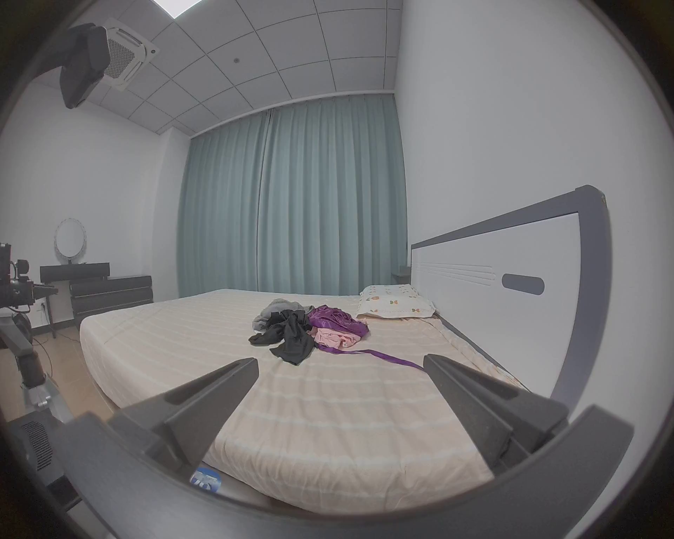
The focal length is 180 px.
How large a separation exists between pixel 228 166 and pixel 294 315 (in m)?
2.48

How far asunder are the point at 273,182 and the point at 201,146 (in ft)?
5.67

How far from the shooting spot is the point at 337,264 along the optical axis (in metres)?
1.94

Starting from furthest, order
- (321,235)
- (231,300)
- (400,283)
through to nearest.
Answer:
(321,235)
(400,283)
(231,300)

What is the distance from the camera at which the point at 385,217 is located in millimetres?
1851

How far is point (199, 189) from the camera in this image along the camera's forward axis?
2186 millimetres

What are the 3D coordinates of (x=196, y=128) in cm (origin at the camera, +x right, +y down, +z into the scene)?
(-229.0, -230.6, 202.0)

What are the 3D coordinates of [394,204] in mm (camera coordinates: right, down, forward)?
(619, -700, 1828)

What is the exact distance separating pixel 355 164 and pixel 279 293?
1595mm

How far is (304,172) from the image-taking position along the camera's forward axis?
193.6 centimetres

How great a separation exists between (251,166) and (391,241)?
1.98 meters

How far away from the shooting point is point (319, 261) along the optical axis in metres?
1.96

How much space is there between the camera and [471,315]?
1.851ft

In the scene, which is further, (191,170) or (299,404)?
(191,170)

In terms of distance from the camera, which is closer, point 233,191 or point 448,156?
point 448,156

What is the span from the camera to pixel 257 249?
81.02 inches

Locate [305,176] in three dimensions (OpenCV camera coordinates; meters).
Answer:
(-0.350, -1.067, 1.937)

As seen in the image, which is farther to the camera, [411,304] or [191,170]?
[191,170]

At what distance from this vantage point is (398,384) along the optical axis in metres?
0.41

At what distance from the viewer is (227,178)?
2.10 m

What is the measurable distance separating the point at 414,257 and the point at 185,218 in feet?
10.40

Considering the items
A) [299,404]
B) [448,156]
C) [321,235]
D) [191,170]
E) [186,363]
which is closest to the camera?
[299,404]

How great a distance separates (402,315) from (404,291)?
34.3cm
